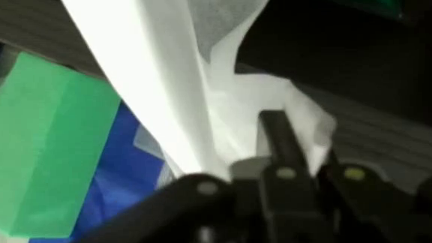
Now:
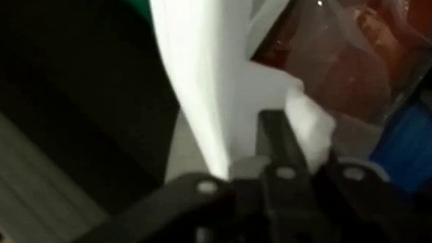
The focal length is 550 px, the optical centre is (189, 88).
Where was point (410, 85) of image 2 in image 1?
out of view
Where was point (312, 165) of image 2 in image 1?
on the gripper
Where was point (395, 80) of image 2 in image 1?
out of view
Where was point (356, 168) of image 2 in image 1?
on the gripper
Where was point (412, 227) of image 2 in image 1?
on the gripper
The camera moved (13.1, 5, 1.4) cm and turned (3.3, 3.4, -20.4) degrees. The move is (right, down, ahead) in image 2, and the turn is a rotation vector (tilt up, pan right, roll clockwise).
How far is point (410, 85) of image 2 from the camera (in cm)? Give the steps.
In image 1: out of view, so can't triangulate
Depth by eye: about 27.0 cm
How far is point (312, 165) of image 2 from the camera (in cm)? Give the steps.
In image 1: it moves with the camera, so can't triangulate
Depth by eye: about 13.7 cm
